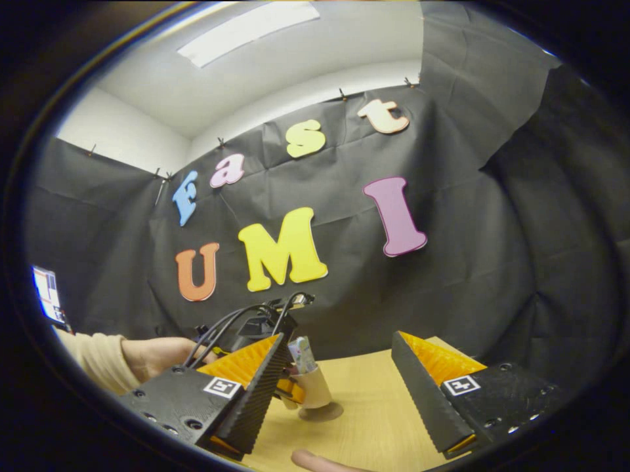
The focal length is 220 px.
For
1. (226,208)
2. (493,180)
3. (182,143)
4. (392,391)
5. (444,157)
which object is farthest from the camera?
(182,143)

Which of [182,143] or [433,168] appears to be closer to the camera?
[433,168]

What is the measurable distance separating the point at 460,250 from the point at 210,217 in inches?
45.43

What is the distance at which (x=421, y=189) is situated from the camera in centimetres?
63.8

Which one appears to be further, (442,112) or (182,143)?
(182,143)

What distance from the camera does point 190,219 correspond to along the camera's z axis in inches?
44.54

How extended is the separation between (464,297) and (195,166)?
184.3 cm

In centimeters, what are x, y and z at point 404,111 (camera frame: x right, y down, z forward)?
(41.5, -70.6, 79.7)

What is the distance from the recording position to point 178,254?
1057 millimetres

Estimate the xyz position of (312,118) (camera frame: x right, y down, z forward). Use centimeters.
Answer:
(-3.6, -76.9, 104.8)

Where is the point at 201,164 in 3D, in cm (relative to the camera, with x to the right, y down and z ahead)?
(-86.1, -59.7, 132.2)

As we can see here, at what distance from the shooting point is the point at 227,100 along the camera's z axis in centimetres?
209.4

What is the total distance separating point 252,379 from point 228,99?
10.485 ft

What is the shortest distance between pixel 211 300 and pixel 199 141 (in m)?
2.700

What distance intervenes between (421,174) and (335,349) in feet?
2.513

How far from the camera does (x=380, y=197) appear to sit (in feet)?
2.216

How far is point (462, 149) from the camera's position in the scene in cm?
59.0

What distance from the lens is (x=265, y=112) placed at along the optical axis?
198.8cm

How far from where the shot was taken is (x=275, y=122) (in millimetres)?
1147

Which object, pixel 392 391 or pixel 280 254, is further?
pixel 280 254

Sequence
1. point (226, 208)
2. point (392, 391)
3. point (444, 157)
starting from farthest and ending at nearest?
point (226, 208) → point (444, 157) → point (392, 391)

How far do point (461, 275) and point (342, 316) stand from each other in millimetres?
417

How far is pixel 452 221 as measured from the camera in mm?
569
